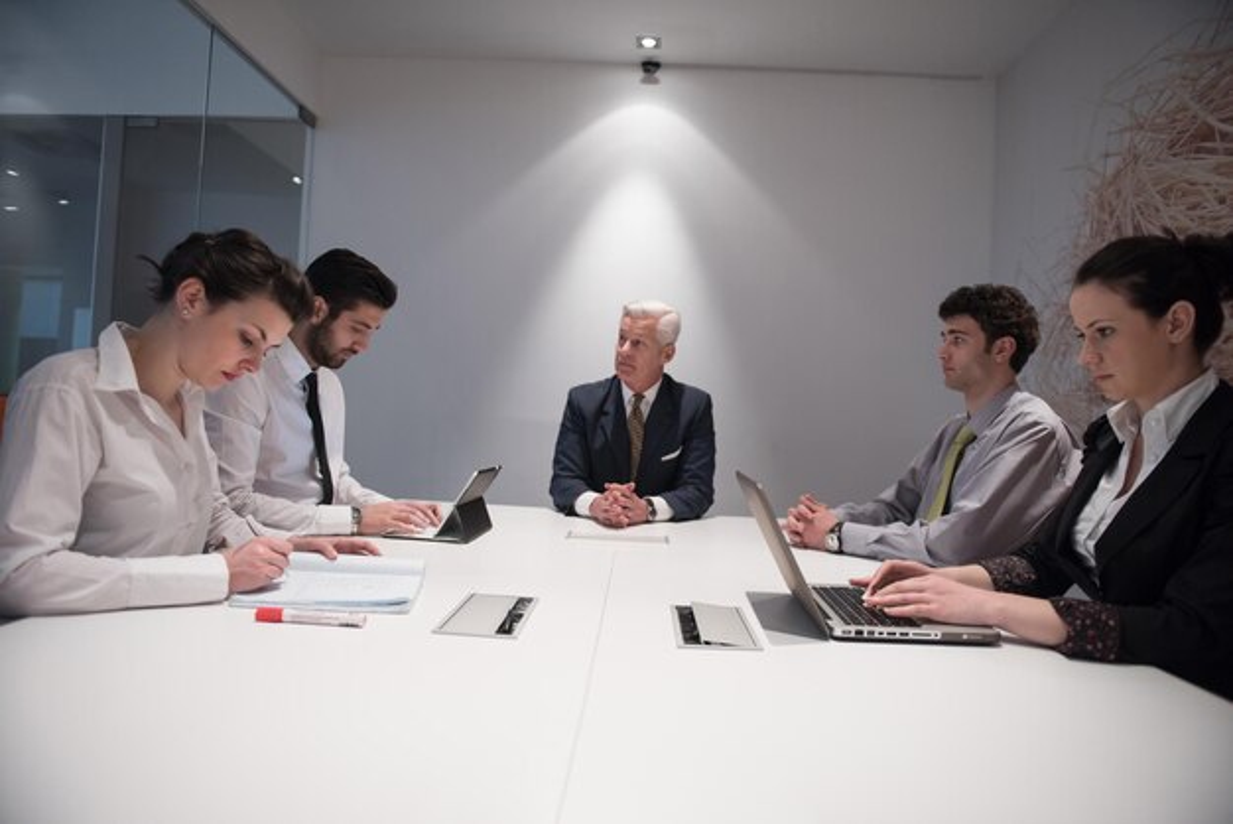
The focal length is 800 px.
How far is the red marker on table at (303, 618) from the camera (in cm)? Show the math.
Endpoints: (253, 614), (366, 620)
True size ≈ 19.6 cm
Apparent size = √((366 - 253)² + (620 - 614)²) = 113 px
Distance from the camera = focal length × true size / apparent size = 800 × 19.6 / 113 = 138.8 cm
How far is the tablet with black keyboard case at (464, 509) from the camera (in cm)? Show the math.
Endpoints: (398, 539), (500, 466)
True size ≈ 37.5 cm
Apparent size = √((500 - 398)² + (539 - 466)²) = 125 px
Distance from the camera = focal length × true size / apparent size = 800 × 37.5 / 125 = 240.0 cm
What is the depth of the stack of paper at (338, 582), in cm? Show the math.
Endpoints: (231, 596), (413, 604)
True size ≈ 36.9 cm
Apparent size = √((413 - 231)² + (604 - 596)²) = 182 px
Distance from the camera = focal length × true size / apparent size = 800 × 36.9 / 182 = 162.2 cm
